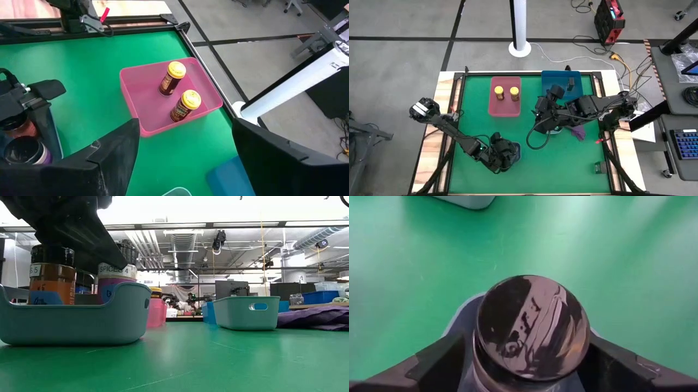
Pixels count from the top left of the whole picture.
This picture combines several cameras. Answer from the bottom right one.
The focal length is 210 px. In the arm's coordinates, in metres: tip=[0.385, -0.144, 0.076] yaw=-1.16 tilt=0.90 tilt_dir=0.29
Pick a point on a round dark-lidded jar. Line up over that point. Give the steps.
Round dark-lidded jar: pixel (531, 333)
Going straight down, the gripper lands at: (519, 336)
Error right in the picture: about -0.003 m
Error up in the picture: about -0.012 m
Picture right, in the arm's axes = (cos(yaw), sin(yaw)) = (cos(-1.16), sin(-1.16)) = (0.399, -0.917)
Picture up, in the arm's axes = (-sin(yaw), cos(yaw)) = (0.917, 0.399)
Move = error right * picture right + error up * picture up = -0.003 * (0.399, -0.917) + (-0.012) * (0.917, 0.399) = (-0.012, -0.002) m
Goal = tip + move = (0.385, -0.144) + (-0.012, -0.002) = (0.373, -0.146) m
Distance to move = sqrt((-0.012)^2 + (-0.002)^2) = 0.012 m
Already lined up (within 0.02 m)? 0.012 < 0.02, so yes
